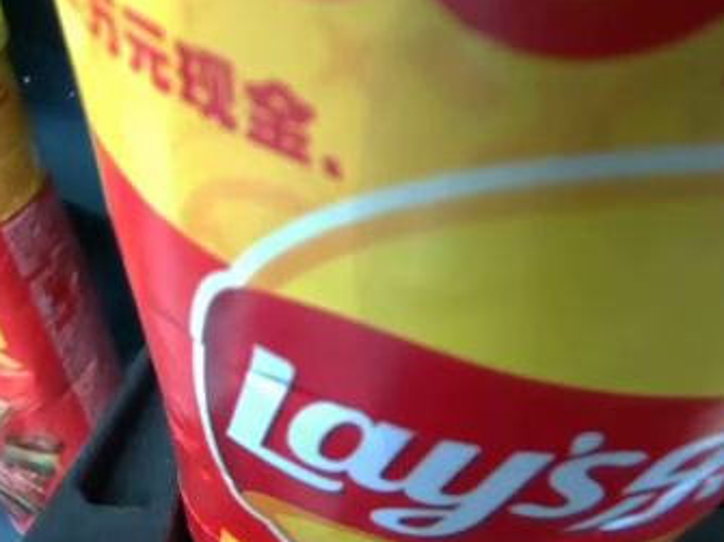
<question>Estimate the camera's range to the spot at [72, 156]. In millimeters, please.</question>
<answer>569 millimeters</answer>
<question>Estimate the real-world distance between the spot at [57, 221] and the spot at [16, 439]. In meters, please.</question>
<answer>0.090 meters</answer>
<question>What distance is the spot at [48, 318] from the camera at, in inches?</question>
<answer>9.7 inches</answer>
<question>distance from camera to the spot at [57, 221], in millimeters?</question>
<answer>243 millimeters</answer>
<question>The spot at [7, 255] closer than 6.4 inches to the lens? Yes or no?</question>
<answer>no</answer>
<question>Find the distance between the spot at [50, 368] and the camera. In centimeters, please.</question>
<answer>25.6 centimeters</answer>
